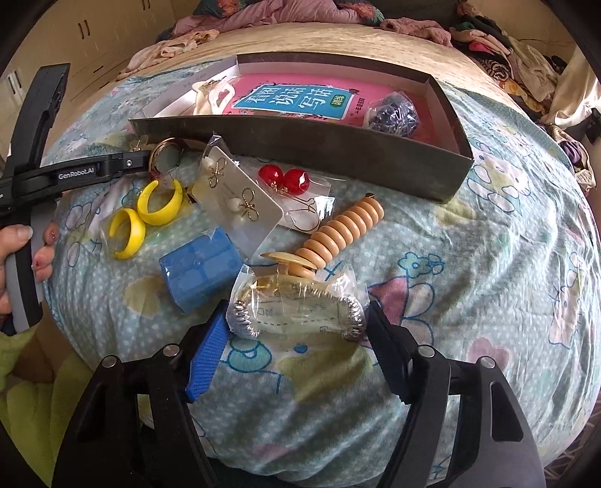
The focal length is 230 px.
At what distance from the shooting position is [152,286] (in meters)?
0.12

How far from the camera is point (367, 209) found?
131mm

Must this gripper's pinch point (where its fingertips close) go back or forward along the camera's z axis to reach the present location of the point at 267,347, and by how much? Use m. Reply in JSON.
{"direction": "back", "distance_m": 0.024}

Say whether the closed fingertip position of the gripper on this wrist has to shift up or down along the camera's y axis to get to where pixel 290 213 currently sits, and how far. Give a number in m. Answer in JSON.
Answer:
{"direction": "up", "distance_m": 0.057}

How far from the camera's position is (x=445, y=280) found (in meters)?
0.11

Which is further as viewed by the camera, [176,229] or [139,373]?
[176,229]

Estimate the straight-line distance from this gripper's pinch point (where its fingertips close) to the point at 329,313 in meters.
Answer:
0.03

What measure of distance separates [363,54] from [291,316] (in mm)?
555

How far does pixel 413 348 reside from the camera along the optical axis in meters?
0.07

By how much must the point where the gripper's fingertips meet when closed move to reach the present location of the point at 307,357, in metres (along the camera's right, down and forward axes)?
(0.003, 0.016, -0.028)

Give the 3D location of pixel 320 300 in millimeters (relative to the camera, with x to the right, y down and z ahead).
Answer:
(9, 23, 97)

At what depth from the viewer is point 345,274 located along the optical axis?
10.9cm

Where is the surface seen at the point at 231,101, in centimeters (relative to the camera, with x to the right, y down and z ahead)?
(-7.8, -16.9, 22.3)

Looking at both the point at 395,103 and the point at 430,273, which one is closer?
the point at 430,273

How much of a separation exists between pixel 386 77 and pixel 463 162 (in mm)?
228

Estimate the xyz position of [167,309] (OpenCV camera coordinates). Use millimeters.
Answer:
(-77, 37, 117)

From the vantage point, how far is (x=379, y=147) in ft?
0.41

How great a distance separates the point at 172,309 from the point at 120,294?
0.163 feet

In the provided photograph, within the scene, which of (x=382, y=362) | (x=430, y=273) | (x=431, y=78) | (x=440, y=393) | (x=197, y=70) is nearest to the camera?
(x=440, y=393)

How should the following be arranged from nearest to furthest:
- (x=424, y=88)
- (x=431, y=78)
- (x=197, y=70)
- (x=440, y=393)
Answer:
(x=440, y=393) < (x=431, y=78) < (x=424, y=88) < (x=197, y=70)

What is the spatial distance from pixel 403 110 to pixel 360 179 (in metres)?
0.08

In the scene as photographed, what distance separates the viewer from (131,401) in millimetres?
53

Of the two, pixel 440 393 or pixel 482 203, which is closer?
pixel 440 393

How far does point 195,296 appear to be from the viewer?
0.10m

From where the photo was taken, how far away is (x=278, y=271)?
0.391 ft

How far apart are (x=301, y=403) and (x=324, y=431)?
20 mm

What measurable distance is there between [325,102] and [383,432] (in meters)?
0.27
